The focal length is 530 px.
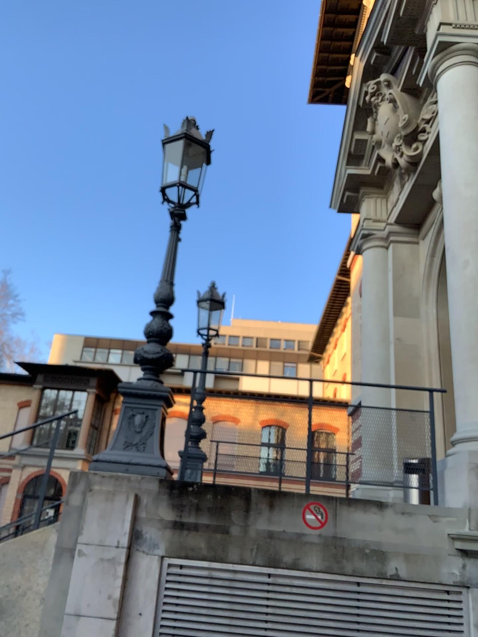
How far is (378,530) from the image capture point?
13.3 ft

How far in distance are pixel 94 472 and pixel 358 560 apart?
2.13 meters

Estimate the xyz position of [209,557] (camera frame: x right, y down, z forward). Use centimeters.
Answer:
(-22, 184, 399)

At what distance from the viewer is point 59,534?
401cm

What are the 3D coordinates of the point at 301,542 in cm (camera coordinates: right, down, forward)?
(48, 174, 402)

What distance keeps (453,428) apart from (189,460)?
2.35 m

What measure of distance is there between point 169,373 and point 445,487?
8.32 ft

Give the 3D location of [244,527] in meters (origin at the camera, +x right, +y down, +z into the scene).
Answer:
(0.04, 1.64, 4.05)

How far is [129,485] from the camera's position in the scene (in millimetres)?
4156

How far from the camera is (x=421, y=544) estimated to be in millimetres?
3992

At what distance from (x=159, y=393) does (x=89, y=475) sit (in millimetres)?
909

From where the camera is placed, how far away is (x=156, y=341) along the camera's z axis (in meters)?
4.93

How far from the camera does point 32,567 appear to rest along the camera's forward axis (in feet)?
13.4

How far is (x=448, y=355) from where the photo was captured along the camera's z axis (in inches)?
193

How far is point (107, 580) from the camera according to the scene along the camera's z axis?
3848 millimetres

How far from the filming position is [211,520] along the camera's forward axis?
13.3ft
